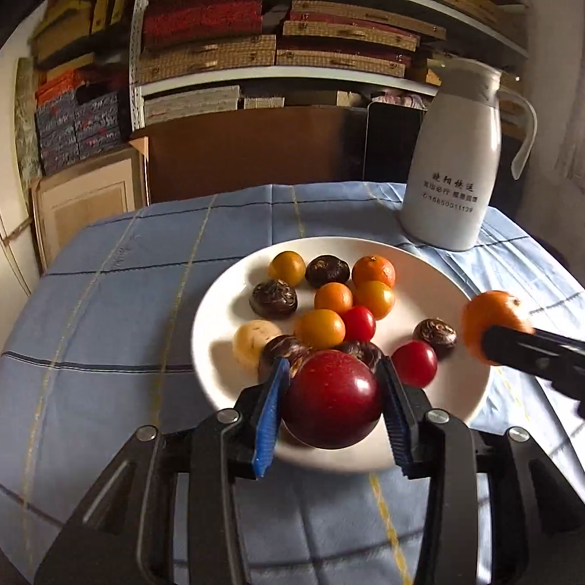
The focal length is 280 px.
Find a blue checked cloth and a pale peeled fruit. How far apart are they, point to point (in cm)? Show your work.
Blue checked cloth: pixel (96, 348), depth ≈ 20.7 cm
Pale peeled fruit: pixel (251, 336), depth ≈ 19.4 cm
Gap in the image plane ≈ 18.7 cm
Depth gap = 20.7 − 19.4 = 1.3 cm
Total distance = √(gap in the image plane² + depth gap²) = √(18.7² + 1.3²) = 18.7 cm
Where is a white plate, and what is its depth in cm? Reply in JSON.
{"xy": [424, 291], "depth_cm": 28.9}
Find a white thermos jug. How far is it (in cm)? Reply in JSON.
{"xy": [454, 165], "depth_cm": 32.5}
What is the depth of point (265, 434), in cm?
7.8
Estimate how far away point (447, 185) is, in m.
0.343
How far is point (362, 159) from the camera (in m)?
1.074
